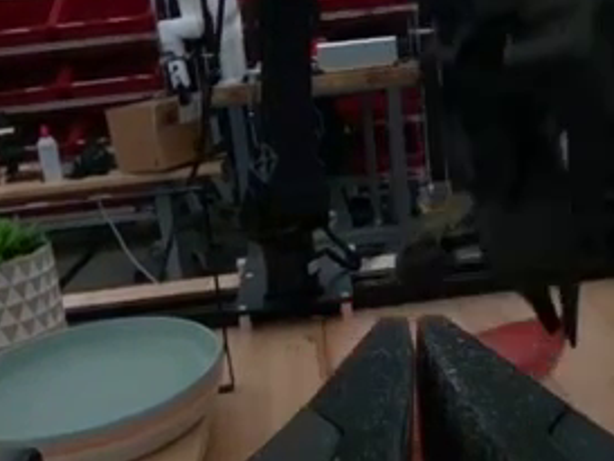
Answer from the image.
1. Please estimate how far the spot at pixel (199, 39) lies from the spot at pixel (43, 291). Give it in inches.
About 87.2 inches.
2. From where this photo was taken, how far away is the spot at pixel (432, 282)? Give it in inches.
About 31.7 inches.
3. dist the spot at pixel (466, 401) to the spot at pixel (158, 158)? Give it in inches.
About 106.0 inches.
